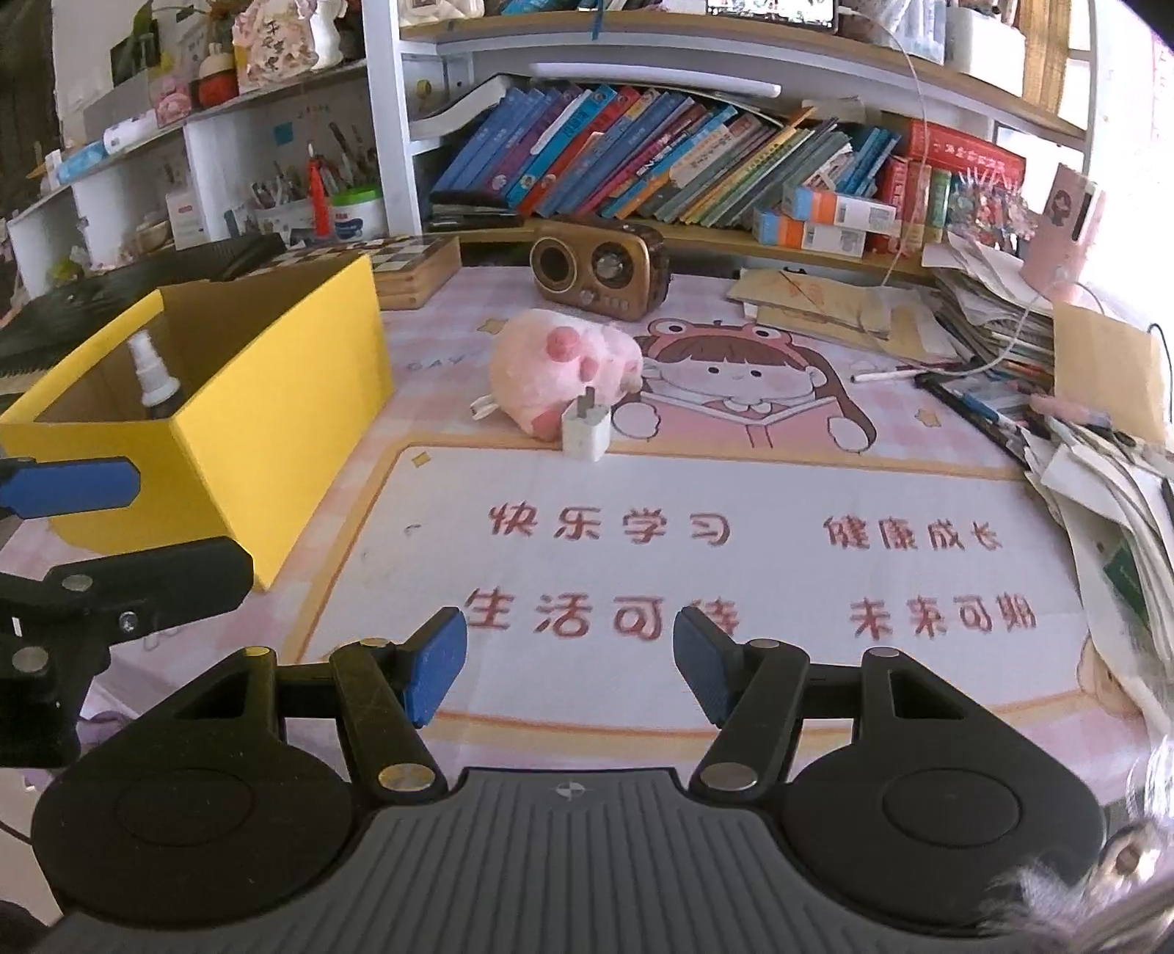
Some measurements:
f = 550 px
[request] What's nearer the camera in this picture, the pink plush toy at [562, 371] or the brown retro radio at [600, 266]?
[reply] Looks like the pink plush toy.
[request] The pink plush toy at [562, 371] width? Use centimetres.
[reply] Roughly 9.8 cm.
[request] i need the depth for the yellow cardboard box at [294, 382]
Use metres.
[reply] The camera is 0.288 m from the yellow cardboard box at [294, 382].
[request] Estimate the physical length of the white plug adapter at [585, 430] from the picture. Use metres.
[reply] 0.045 m.
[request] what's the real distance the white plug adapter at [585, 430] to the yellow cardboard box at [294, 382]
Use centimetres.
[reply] About 18.0 cm, straight-line.
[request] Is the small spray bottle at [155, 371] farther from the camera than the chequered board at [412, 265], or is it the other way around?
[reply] The chequered board is the farther one.
